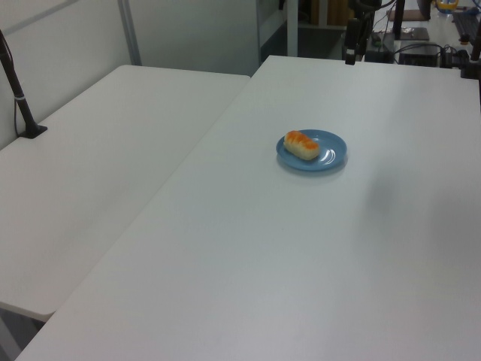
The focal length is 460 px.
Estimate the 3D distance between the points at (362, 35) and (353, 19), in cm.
4.8
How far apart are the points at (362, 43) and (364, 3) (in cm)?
13.3
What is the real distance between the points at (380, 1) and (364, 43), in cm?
12.4
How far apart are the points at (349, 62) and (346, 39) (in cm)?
5.7
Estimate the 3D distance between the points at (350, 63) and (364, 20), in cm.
9.4
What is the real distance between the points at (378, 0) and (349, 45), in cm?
11.0
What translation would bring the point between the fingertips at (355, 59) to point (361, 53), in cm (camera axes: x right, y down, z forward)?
2.4, -2.1, 3.1
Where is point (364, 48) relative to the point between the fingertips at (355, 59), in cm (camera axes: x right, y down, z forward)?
2.7, -3.1, 2.2
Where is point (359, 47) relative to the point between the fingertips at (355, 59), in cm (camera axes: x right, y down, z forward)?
1.7, -3.6, 2.6
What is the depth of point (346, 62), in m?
1.037
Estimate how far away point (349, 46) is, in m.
0.999
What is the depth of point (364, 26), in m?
1.012
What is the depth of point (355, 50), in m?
1.022
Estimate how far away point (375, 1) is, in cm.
97.9
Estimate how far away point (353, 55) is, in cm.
102.5
